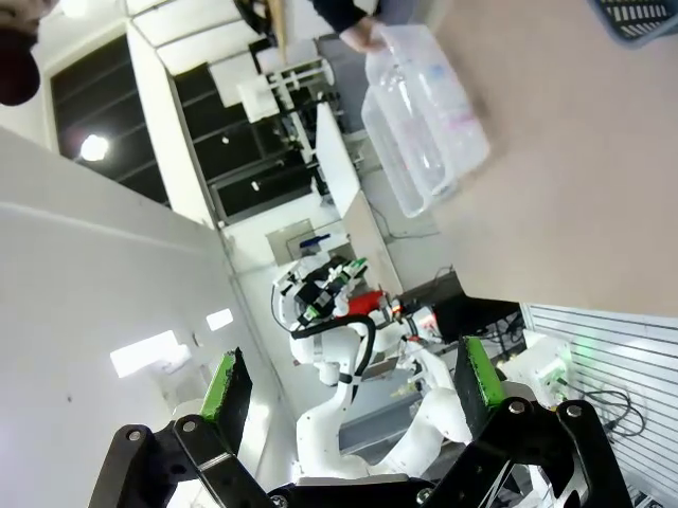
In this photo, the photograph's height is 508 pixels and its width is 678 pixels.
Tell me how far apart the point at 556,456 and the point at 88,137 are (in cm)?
600.8

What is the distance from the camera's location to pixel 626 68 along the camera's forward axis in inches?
11.84

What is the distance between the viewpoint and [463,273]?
106.1 cm

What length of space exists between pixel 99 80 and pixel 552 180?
235.80 inches

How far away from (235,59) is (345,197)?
413.4cm

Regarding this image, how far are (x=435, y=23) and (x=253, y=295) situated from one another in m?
5.43

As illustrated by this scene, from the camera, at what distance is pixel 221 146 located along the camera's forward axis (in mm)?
5518

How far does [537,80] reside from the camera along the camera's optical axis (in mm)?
461

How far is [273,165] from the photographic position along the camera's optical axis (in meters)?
5.63

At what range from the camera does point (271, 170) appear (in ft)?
18.52

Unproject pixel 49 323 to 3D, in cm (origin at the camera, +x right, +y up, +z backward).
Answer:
(-164.4, -34.8, -171.8)

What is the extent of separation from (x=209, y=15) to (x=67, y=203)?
3.79 meters

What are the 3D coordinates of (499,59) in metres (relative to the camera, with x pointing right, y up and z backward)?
(0.255, 0.323, -0.520)

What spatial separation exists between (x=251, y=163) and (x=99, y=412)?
4.44m

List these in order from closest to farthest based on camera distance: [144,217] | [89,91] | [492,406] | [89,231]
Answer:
[492,406], [89,231], [144,217], [89,91]

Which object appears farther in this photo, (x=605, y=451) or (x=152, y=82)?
(x=152, y=82)

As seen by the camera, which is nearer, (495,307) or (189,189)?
(495,307)

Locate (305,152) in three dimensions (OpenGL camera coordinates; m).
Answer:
(-0.499, 1.595, -5.463)

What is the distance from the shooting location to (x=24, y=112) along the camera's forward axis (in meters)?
3.32

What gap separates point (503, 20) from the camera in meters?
0.46

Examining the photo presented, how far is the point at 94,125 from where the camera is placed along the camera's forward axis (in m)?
4.49

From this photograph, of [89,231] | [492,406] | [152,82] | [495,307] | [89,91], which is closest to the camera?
[492,406]

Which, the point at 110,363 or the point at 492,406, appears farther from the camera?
the point at 110,363
